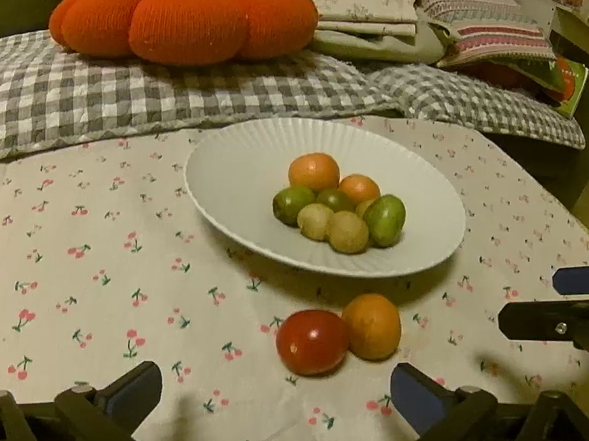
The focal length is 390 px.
Query: Can you see whether the orange fruit @ [371, 326] or the white ridged plate @ [240, 186] is farther from the camera?
Result: The white ridged plate
Query: Is it the red tomato @ [311, 342] or the big orange pumpkin cushion @ [182, 14] that's farther from the camera?
Result: The big orange pumpkin cushion
Query: how wide would u say the orange fruit @ [371, 326] is
Result: Approximately 2.9cm
Query: From the camera, how far is the checked blanket @ [72, 97]?
Result: Approximately 33.3cm
